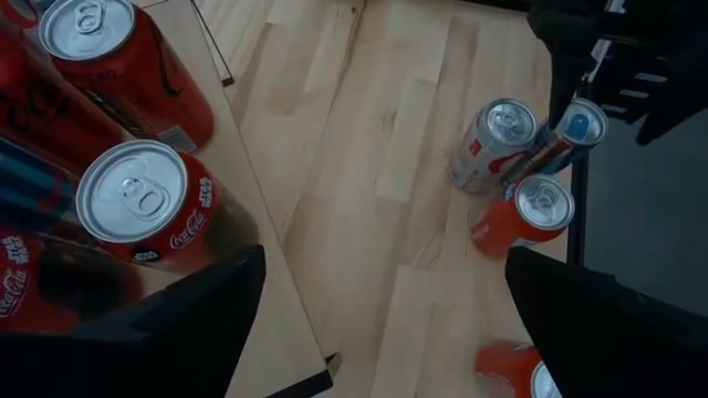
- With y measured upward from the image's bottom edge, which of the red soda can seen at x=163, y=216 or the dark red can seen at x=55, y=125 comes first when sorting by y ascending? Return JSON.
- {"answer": "the red soda can"}
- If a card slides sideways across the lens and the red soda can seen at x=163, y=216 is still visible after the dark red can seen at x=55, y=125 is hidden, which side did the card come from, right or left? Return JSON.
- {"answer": "left"}
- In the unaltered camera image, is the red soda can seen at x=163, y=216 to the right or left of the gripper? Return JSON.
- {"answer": "left"}
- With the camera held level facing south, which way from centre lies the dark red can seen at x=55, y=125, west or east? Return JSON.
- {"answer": "east"}
